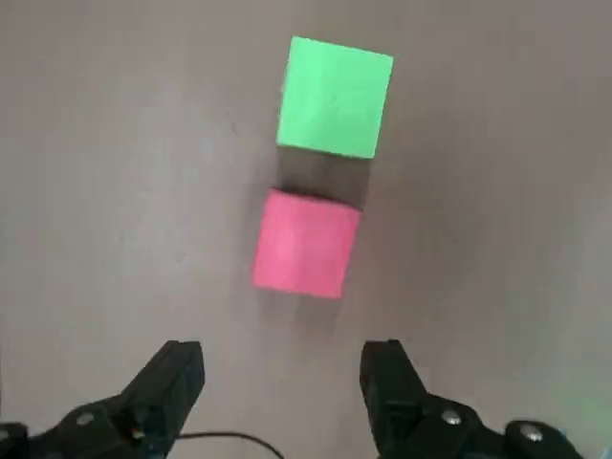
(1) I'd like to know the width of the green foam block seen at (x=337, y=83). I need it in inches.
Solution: 2.4 in
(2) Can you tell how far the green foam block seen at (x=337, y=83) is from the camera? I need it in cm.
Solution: 21.4 cm
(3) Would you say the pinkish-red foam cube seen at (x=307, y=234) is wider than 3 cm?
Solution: yes
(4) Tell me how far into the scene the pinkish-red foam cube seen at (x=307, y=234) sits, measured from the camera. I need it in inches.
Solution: 9.1 in
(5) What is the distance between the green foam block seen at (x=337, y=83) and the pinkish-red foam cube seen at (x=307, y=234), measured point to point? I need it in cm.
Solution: 9.1 cm
